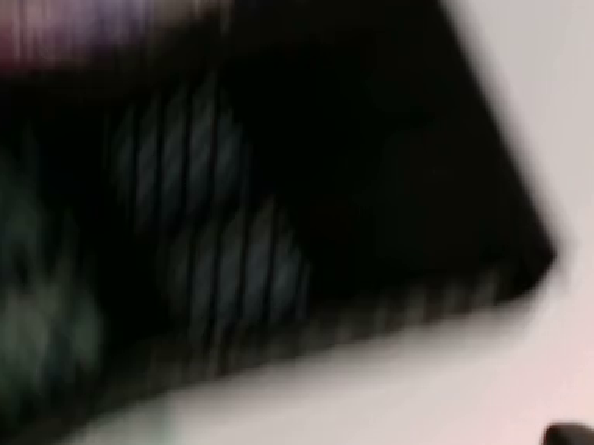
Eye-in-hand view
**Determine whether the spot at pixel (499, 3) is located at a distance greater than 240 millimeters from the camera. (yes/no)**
yes

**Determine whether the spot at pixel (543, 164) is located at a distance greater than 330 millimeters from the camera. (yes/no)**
yes

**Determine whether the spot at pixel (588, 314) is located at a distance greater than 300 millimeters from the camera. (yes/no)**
yes

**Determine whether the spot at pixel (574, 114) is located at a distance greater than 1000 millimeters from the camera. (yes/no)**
no

